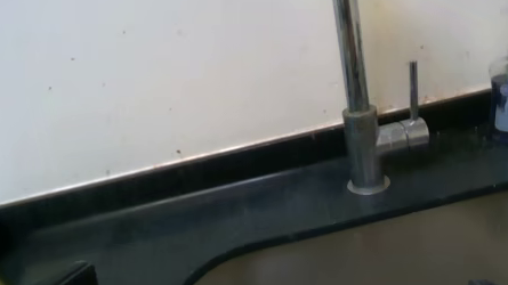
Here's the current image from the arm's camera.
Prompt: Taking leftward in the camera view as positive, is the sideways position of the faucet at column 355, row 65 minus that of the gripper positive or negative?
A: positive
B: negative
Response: B

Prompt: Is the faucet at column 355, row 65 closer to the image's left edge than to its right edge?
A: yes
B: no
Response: B

